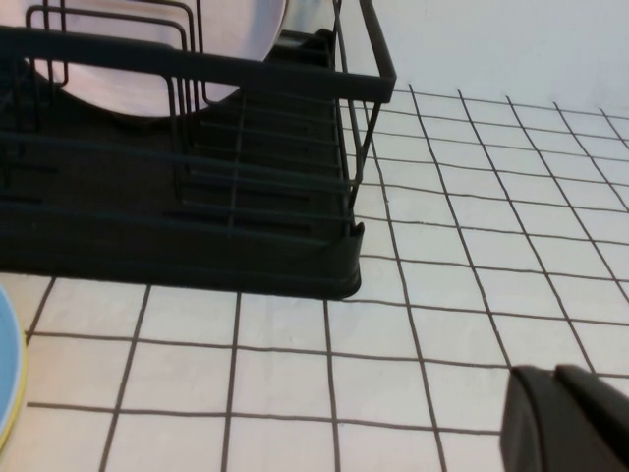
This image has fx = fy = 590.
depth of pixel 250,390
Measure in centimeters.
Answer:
Pixel 250,390 sits about 26.5cm away.
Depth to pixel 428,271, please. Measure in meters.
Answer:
The depth is 0.345m.
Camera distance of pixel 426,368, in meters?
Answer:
It's roughly 0.291m from the lens.
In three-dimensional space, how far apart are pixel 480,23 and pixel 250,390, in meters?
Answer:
The distance is about 0.380m.
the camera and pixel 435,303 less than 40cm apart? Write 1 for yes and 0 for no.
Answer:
1
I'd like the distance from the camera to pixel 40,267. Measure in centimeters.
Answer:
That's 29.7cm.
